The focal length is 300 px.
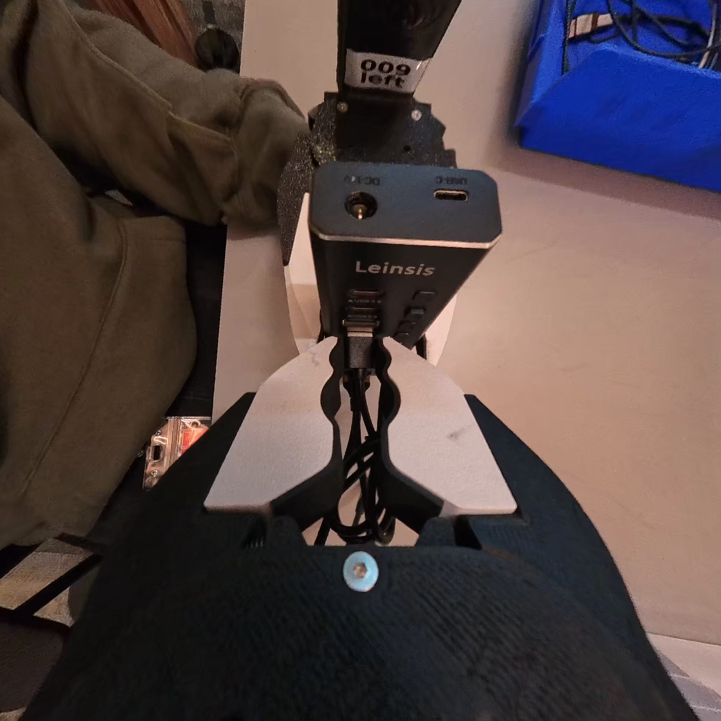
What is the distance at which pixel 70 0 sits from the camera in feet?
0.711

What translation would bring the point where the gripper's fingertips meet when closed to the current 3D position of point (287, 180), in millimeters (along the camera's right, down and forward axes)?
(-39, -87, 15)

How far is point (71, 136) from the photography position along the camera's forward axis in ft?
0.779

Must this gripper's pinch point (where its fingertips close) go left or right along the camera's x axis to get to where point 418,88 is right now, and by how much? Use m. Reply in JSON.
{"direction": "right", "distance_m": 0.056}

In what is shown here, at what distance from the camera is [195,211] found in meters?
0.274

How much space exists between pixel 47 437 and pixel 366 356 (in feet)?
0.925

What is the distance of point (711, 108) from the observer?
0.214m

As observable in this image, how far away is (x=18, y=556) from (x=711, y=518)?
70.6 cm

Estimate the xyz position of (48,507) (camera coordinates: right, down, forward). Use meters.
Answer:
(-0.258, 0.121, 0.250)

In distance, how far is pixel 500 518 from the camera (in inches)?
2.44

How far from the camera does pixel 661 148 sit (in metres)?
0.259

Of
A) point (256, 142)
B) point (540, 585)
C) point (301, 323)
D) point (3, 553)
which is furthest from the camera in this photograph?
point (3, 553)

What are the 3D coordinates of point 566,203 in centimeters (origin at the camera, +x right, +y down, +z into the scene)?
(20.1, -15.3, 29.4)

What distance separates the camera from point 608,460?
0.944 ft

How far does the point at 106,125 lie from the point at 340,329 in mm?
264

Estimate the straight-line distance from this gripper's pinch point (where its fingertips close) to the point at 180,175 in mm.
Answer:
231

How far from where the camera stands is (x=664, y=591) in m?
0.285

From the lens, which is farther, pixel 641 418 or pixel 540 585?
pixel 641 418

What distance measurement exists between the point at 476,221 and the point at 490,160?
11.17 inches

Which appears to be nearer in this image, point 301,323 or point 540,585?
point 540,585

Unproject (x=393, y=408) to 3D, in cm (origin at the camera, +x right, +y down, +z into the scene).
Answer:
(1.0, 1.5, 9.3)

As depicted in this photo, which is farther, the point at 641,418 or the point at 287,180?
the point at 641,418

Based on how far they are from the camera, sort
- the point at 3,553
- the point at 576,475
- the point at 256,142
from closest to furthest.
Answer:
the point at 256,142 → the point at 576,475 → the point at 3,553

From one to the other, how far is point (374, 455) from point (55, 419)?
0.894 feet

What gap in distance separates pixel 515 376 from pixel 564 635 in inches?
10.76

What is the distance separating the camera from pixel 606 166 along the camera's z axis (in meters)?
0.297

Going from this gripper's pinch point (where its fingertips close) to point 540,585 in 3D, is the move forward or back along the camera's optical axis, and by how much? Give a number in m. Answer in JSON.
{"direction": "back", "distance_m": 0.095}
